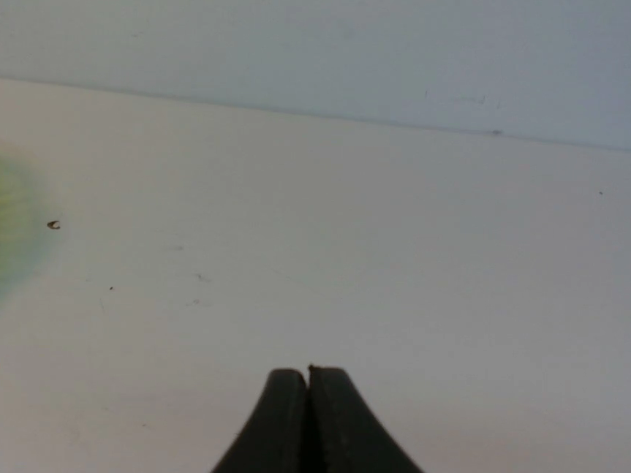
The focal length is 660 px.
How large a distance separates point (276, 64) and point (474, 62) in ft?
0.522

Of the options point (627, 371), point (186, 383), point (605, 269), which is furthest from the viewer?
point (605, 269)

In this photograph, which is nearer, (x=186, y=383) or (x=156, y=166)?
(x=186, y=383)

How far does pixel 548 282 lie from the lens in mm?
413

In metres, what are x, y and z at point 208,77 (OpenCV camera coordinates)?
(-0.090, -0.134, 0.557)

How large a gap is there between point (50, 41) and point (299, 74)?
0.683 ft

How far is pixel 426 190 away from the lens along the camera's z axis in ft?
1.602

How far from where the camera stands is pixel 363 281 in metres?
0.393

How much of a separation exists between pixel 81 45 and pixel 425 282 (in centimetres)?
35.2

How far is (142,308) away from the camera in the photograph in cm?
35.1

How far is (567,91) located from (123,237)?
1.221 feet

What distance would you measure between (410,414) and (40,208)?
0.261 m

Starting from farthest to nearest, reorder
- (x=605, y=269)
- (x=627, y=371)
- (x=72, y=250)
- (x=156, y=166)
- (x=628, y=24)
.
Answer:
1. (x=628, y=24)
2. (x=156, y=166)
3. (x=605, y=269)
4. (x=72, y=250)
5. (x=627, y=371)

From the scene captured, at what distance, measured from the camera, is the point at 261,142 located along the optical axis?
521 millimetres

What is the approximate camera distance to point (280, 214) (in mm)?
441

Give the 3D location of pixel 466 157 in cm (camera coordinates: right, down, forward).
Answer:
(12.1, -6.3, 53.8)

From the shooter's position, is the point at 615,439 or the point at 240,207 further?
the point at 240,207

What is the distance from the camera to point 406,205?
46.8 centimetres

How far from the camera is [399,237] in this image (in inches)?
17.08

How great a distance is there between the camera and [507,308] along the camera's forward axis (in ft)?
1.273

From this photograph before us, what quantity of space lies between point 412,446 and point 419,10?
346mm

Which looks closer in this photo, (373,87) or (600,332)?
(600,332)

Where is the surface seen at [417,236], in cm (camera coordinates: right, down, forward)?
(6.6, 0.0, 43.8)
